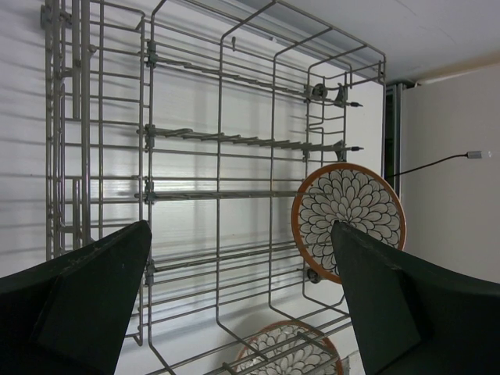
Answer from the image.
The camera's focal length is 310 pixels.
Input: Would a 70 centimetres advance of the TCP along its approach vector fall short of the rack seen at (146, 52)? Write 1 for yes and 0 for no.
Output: 0
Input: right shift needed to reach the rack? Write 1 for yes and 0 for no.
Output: 0
